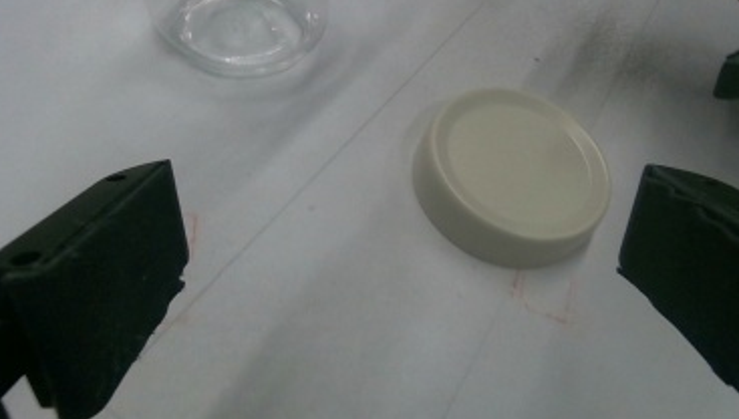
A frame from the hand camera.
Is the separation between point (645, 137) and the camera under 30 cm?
Yes
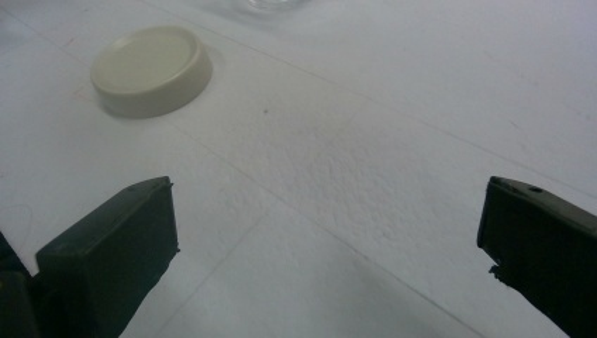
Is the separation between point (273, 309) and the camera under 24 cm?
Yes
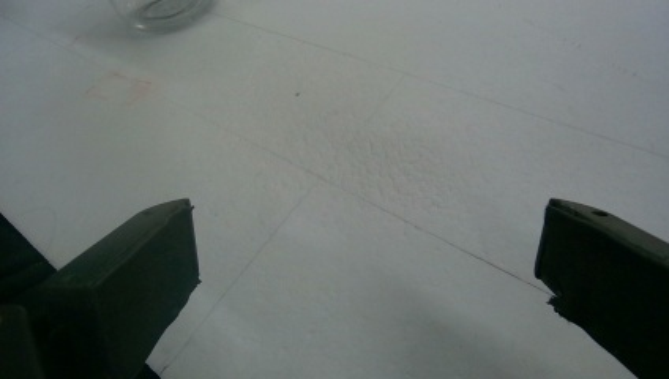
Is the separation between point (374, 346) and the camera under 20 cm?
Yes
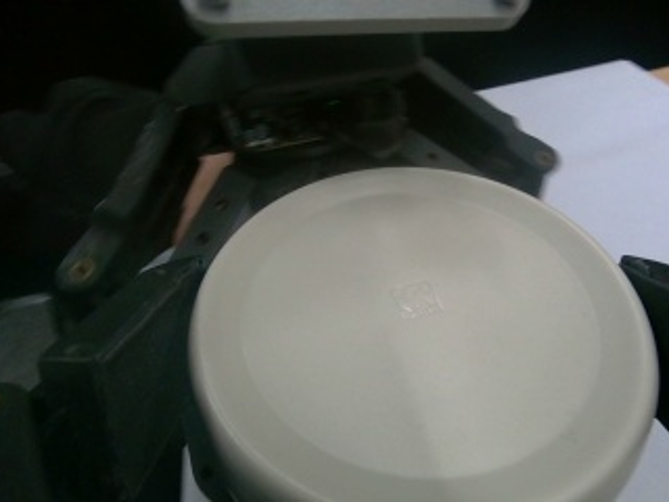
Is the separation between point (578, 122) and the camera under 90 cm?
Yes
